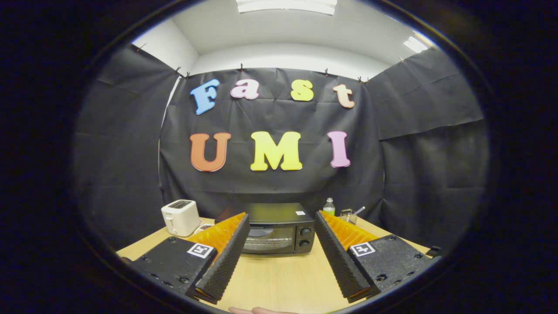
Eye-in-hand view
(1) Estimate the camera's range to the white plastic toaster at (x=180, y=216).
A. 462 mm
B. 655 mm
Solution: A
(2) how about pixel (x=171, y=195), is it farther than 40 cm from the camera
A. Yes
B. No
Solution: A
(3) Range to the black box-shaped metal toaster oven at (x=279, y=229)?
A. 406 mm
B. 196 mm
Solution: A
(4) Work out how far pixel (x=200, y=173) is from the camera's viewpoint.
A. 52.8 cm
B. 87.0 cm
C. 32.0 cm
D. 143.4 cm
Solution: B
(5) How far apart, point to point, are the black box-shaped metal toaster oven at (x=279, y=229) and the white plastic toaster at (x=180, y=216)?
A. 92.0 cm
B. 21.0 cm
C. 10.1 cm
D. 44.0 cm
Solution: D
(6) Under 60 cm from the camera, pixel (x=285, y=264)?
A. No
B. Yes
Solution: B
